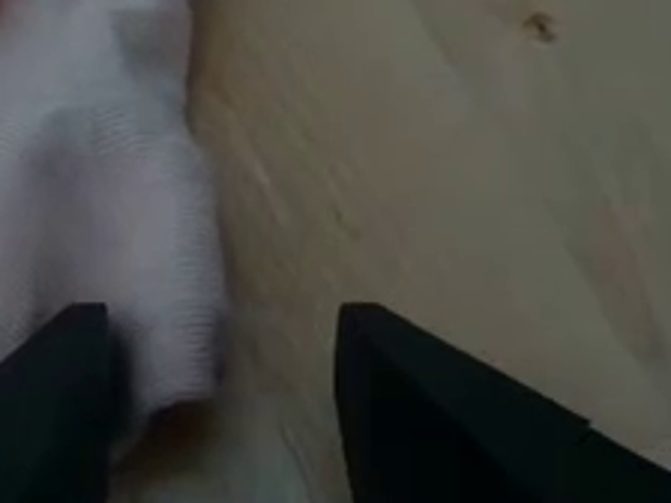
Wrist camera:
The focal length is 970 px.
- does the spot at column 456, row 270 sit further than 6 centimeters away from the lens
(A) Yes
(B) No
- (A) Yes
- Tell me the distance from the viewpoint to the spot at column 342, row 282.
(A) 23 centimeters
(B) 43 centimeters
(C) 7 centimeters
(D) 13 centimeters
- (D) 13 centimeters
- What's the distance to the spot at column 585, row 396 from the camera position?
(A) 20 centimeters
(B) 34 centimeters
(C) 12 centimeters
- (C) 12 centimeters
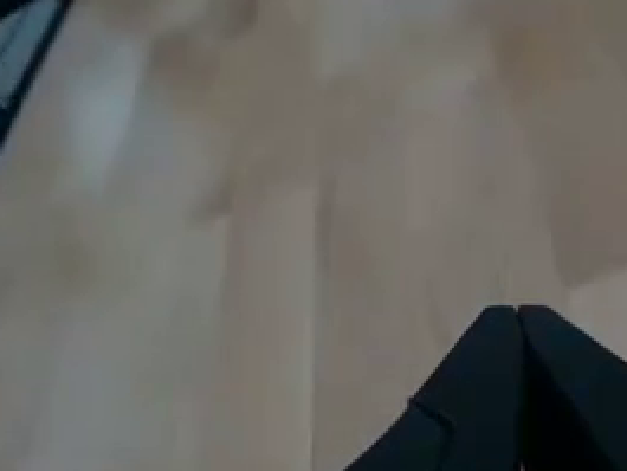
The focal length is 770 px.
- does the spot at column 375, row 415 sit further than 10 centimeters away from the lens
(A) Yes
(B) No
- (A) Yes
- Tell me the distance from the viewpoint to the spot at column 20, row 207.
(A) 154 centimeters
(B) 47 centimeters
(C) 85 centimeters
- (B) 47 centimeters
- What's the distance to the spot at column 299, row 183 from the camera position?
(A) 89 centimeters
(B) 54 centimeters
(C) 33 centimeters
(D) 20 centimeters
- (C) 33 centimeters
